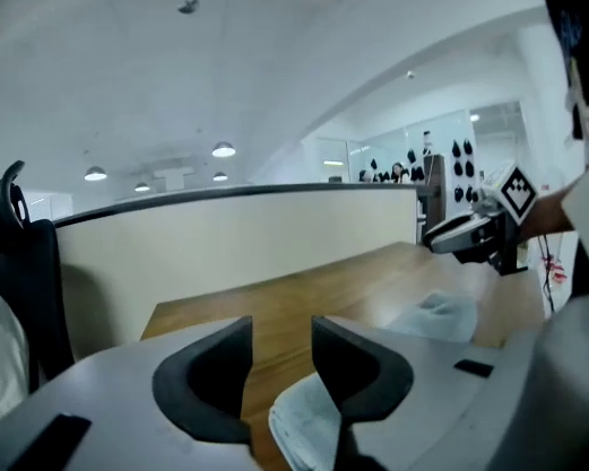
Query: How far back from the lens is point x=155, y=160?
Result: ~3.59 m
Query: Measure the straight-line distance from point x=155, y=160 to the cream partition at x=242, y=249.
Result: ~5.26 m
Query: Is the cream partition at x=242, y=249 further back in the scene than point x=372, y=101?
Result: no
